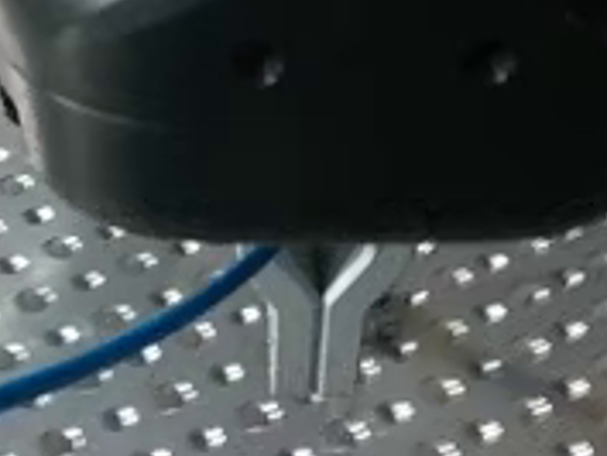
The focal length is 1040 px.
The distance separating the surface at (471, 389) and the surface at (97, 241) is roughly 101 millimeters.
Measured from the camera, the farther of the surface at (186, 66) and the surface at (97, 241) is the surface at (97, 241).
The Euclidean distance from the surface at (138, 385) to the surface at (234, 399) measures 22 millimeters.
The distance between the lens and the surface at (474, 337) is 260 millimeters.
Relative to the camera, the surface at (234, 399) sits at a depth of 235 millimeters.
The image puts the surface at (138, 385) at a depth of 234 millimeters.
